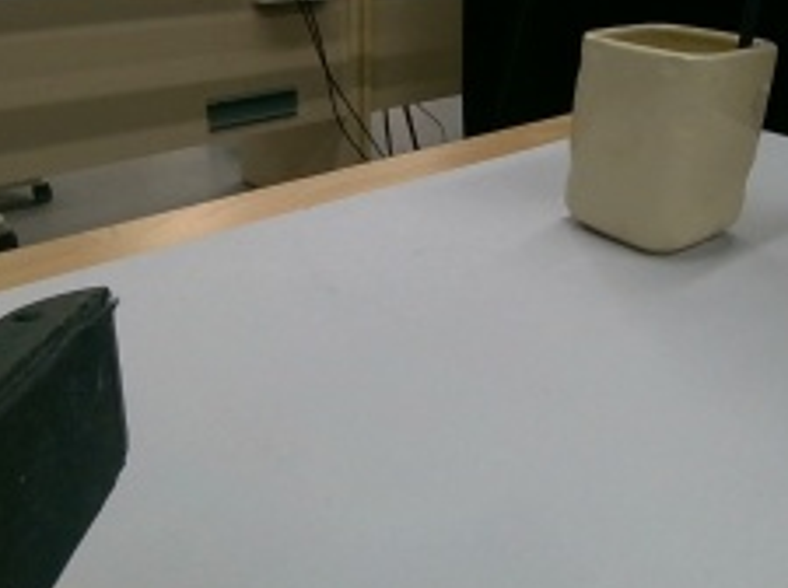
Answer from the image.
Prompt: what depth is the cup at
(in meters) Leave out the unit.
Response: 0.367

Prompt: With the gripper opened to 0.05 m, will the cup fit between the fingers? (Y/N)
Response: N

